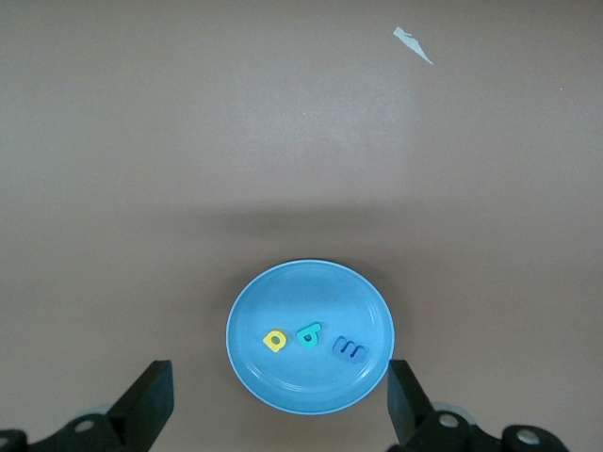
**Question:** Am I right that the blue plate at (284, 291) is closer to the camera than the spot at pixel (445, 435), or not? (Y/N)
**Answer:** N

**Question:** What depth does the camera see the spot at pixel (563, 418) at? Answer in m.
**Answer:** It's about 0.469 m away.

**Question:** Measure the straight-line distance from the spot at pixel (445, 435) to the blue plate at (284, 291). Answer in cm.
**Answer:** Roughly 35.1 cm.

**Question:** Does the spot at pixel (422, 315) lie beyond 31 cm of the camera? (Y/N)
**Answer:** Y

